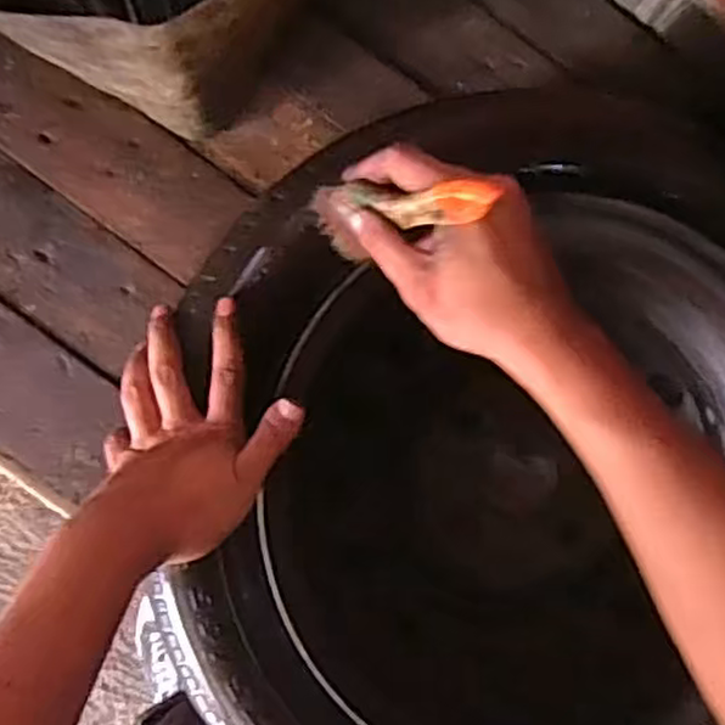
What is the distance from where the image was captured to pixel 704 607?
1.195ft

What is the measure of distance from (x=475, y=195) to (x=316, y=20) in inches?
15.73

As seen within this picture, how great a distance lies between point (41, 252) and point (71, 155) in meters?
0.08

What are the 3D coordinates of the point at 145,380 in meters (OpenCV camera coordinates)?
(-0.133, 0.012, 0.510)

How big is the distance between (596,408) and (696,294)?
22.5 centimetres

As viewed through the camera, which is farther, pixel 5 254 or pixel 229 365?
pixel 5 254

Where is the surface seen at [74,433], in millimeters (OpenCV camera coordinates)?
(-232, 59, 672)

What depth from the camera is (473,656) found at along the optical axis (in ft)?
2.14

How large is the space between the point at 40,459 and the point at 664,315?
50.5 cm

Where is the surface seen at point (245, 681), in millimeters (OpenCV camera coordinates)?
(-72, 201, 508)

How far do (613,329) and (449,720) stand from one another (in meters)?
0.34

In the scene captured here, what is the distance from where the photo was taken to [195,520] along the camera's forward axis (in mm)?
439

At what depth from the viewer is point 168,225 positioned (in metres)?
0.69

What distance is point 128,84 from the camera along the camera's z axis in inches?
23.00

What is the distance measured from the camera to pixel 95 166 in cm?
68.2

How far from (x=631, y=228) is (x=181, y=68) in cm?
32.3

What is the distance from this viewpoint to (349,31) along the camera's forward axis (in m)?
0.70

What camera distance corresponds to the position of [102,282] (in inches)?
26.82

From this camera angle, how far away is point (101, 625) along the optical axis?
0.39 metres
